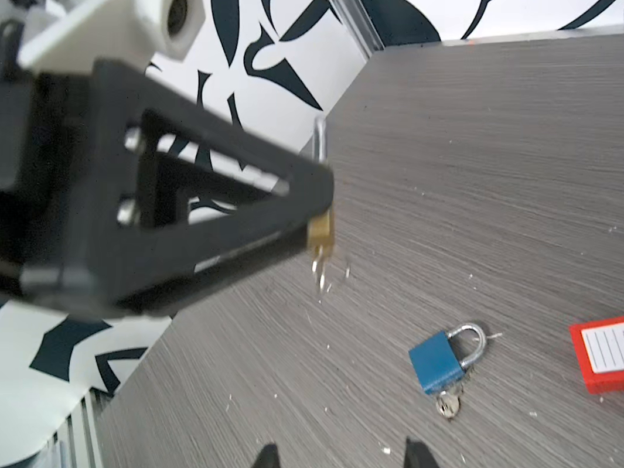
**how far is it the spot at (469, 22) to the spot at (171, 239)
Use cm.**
Approximately 60.0 centimeters

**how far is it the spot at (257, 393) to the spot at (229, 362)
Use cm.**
Approximately 7.0 centimeters

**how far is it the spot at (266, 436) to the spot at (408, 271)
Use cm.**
Approximately 20.7 centimeters

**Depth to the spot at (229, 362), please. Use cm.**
Approximately 48.5 centimeters

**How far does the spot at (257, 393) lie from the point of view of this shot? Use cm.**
Approximately 43.1 centimeters

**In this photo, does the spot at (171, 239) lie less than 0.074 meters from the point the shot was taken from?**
No

